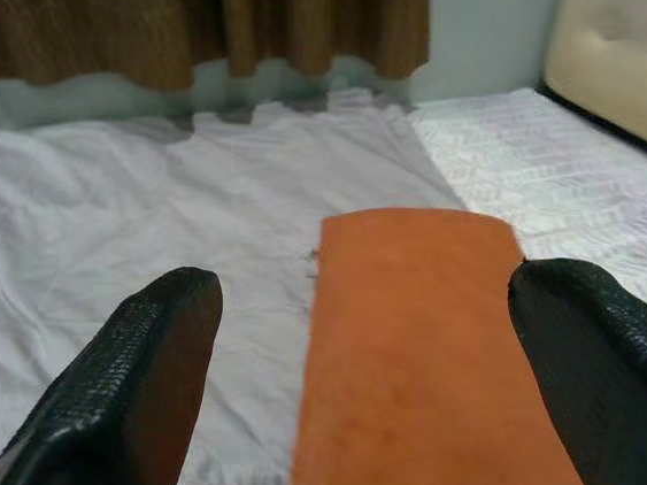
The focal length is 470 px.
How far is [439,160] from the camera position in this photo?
0.814m

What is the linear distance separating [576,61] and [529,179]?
0.344m

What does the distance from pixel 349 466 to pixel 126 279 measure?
1.263 ft

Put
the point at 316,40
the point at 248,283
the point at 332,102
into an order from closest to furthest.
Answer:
the point at 248,283
the point at 316,40
the point at 332,102

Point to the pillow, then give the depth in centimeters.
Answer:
(424, 359), 32.0 centimeters

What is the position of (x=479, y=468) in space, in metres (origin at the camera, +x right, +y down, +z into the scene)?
(0.086, 0.124, 0.251)

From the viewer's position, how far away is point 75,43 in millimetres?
756

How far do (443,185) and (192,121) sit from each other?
0.467 metres

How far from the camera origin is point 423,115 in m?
0.949

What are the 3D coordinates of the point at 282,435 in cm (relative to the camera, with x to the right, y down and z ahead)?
(-3.5, 16.3, 39.3)

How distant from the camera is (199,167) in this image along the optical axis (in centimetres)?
74.0

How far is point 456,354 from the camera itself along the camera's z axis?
1.050 feet

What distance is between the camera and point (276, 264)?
57.3 centimetres

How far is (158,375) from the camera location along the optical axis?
0.222ft

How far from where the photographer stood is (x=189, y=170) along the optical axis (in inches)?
28.75

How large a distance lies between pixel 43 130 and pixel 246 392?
65.5 centimetres

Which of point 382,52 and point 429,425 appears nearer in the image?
point 429,425

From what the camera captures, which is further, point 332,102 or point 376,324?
point 332,102
